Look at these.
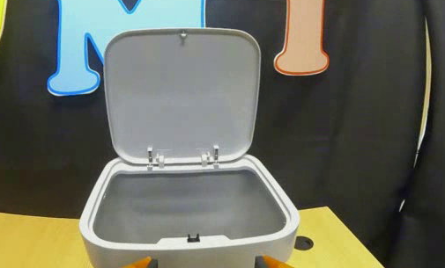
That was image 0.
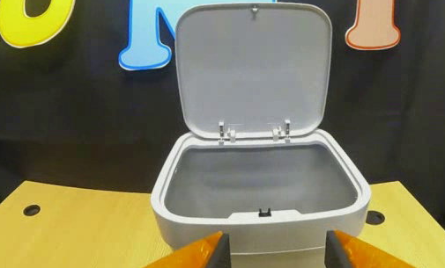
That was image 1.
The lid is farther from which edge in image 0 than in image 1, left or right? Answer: Right
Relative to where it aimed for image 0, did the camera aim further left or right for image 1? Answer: Left
